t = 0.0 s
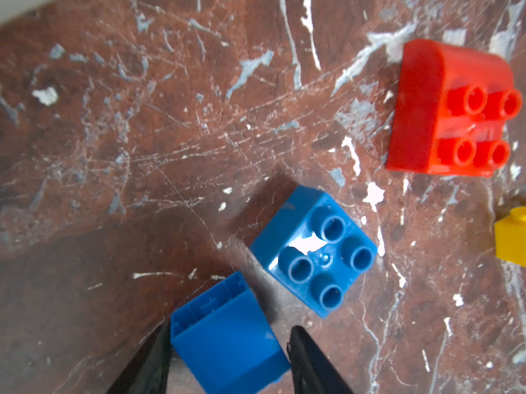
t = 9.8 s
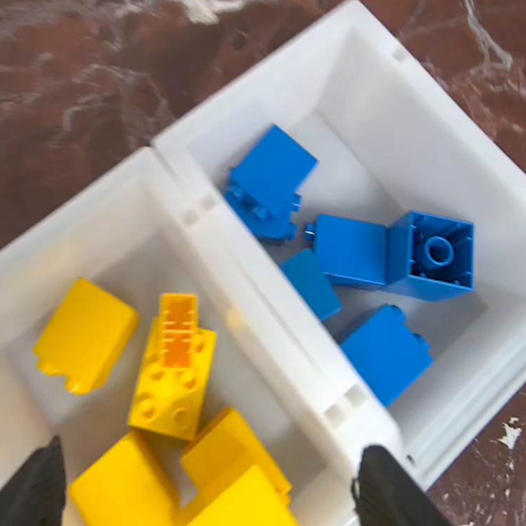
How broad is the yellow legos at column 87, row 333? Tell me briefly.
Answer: Close to 0.036 m.
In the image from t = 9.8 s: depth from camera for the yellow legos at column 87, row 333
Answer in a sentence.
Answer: I'd estimate 0.224 m.
